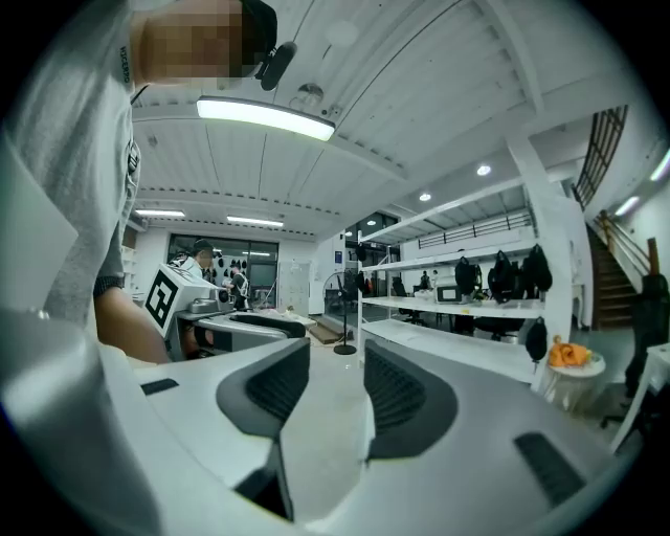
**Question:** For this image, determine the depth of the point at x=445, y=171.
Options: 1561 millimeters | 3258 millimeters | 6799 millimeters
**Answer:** 1561 millimeters

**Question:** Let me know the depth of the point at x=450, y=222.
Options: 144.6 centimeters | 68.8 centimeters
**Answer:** 144.6 centimeters

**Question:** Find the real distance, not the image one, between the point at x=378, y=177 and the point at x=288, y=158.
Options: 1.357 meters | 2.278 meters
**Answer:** 1.357 meters

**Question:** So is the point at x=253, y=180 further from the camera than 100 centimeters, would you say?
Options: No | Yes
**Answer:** Yes

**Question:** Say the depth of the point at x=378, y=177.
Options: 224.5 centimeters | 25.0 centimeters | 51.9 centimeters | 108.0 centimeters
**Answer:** 224.5 centimeters

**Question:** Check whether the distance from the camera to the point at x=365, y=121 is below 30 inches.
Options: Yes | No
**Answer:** No

